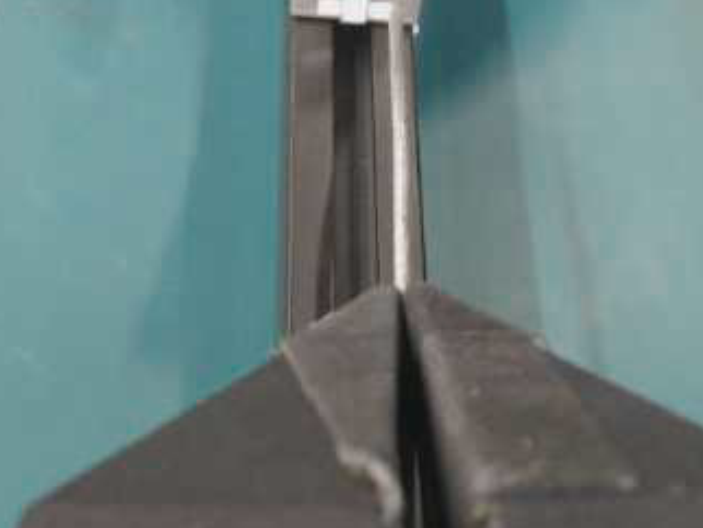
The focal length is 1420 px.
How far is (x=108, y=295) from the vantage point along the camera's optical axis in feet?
0.764

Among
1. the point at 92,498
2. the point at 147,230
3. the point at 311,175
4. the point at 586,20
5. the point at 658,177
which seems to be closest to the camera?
the point at 92,498

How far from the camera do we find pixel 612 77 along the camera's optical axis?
28.1 cm

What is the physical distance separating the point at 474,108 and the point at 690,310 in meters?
0.057

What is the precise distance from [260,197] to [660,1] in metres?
0.103

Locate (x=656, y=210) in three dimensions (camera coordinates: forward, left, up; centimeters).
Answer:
(26.1, -5.6, 1.0)

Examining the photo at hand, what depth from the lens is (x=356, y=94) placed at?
0.221 meters

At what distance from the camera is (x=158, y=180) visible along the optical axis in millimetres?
249

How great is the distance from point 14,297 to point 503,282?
0.270 feet

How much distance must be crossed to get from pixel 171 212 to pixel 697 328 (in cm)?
9.3

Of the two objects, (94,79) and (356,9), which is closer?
(356,9)

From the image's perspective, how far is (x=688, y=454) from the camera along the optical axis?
0.304ft

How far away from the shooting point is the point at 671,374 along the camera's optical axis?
239mm

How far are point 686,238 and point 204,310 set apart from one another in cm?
9.0

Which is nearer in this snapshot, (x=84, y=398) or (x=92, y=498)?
(x=92, y=498)

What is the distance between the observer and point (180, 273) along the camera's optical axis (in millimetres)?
238

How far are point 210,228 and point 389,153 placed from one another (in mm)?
48

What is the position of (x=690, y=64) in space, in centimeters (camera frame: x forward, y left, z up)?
(28.7, -6.9, 4.0)

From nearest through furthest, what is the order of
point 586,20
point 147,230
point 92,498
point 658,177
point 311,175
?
point 92,498
point 311,175
point 147,230
point 658,177
point 586,20

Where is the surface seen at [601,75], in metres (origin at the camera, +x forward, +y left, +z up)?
(0.281, -0.050, 0.037)

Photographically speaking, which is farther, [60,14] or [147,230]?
[60,14]

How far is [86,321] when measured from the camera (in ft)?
0.752

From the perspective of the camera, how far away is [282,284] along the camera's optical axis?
7.79 inches
